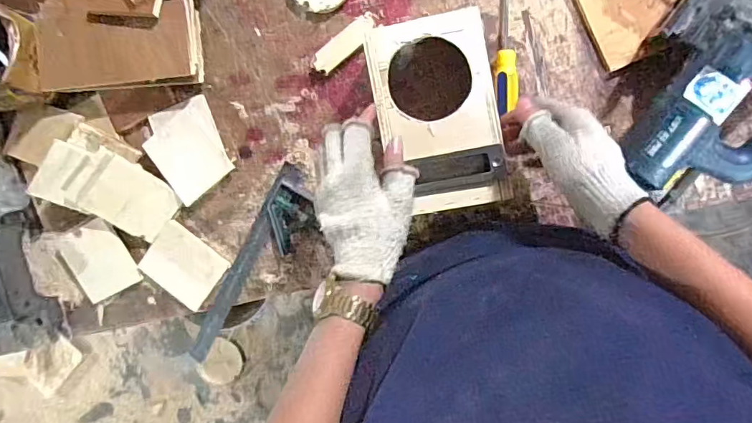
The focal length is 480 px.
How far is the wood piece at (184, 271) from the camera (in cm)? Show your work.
Edge pixels: (151, 243), (214, 289)
Physical span ≈ 10.3 cm
Span in pixels = √((214 - 151)² + (289 - 243)²) = 78 px
Distance from the camera = focal length × physical span / span in pixels = 480 × 10.3 / 78 = 63.4 cm
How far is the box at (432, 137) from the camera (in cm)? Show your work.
Edge pixels: (421, 17), (456, 208)
Physical span ≈ 22.0 cm
Span in pixels = √((456 - 421)² + (208 - 17)²) = 194 px
Distance from the camera = focal length × physical span / span in pixels = 480 × 22.0 / 194 = 54.4 cm
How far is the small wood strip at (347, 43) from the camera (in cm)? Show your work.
Edge pixels: (313, 69), (374, 18)
Physical span ≈ 9.8 cm
Span in pixels = √((374 - 313)² + (69 - 18)²) = 80 px
Distance from the camera = focal length × physical span / span in pixels = 480 × 9.8 / 80 = 58.8 cm
